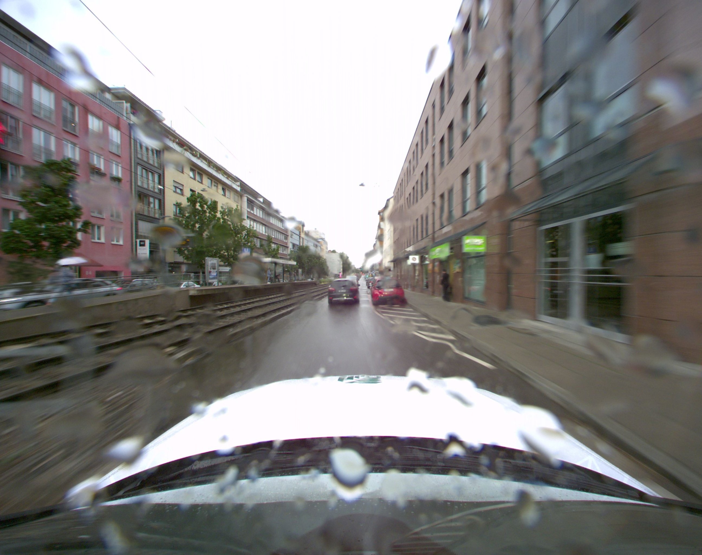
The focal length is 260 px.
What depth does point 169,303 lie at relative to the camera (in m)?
13.7

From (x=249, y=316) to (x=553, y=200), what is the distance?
11.5m

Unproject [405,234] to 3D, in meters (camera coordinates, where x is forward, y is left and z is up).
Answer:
(29.46, -5.59, 4.61)

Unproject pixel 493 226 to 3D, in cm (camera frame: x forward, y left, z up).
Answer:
(933, -488, 172)

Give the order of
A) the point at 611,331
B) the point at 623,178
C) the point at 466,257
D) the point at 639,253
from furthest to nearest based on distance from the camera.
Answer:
1. the point at 466,257
2. the point at 611,331
3. the point at 639,253
4. the point at 623,178

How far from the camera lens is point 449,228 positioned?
45.9ft

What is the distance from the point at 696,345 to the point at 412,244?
21.6 metres

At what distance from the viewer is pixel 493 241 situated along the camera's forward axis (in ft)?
30.8

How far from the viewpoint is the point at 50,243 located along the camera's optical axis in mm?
18515

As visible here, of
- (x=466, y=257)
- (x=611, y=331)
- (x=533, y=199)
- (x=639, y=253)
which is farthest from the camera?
(x=466, y=257)

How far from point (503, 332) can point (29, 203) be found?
2812cm

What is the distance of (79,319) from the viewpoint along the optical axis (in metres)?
9.38

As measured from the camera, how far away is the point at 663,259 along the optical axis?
4.03 metres

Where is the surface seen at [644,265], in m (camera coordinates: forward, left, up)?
(4.29, -4.71, 0.16)

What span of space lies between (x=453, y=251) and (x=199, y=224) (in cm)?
3040

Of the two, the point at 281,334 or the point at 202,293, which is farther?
the point at 202,293

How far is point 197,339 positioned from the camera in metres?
7.26

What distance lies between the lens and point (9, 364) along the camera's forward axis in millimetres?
5368

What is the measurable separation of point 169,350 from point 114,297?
9.38 m

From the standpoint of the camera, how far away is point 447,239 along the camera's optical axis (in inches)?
493

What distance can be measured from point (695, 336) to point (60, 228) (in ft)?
86.6

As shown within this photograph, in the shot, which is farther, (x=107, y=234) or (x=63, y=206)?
(x=107, y=234)

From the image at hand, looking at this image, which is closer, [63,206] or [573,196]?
[573,196]
